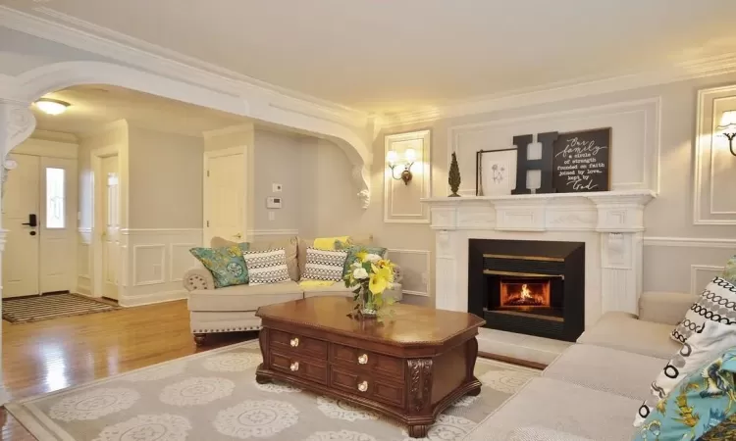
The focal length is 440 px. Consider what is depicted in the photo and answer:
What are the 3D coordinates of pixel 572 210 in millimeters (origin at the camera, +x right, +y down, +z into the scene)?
(1774, -89, 3807)

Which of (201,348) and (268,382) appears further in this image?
(201,348)

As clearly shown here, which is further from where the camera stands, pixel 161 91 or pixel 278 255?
pixel 278 255

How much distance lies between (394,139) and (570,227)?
217 centimetres

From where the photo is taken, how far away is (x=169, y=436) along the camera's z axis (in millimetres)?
2174

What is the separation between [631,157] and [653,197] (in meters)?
0.40

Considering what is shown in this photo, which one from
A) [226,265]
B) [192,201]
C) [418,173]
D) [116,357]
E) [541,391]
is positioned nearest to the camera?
[541,391]

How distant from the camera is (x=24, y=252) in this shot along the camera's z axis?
6164 millimetres

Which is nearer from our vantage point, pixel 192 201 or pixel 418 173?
pixel 418 173

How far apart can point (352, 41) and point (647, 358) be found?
2564mm

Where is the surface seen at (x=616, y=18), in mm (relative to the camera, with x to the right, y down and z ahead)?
(1514, -1234, 2672)

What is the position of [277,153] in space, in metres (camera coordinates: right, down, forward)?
(-1.18, -0.88, 5.72)

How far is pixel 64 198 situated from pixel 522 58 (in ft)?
21.8

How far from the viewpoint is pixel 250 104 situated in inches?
155

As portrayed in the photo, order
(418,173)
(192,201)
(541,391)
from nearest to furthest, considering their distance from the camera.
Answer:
(541,391), (418,173), (192,201)

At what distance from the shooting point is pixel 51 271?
6.42m

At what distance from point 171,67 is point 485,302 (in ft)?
11.4

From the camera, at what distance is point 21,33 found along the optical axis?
2.68 meters

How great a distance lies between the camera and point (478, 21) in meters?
2.71

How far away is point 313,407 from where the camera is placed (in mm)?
2523

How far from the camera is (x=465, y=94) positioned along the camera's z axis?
4.30 m

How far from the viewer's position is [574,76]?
376 cm

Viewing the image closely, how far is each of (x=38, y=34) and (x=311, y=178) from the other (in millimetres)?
3477
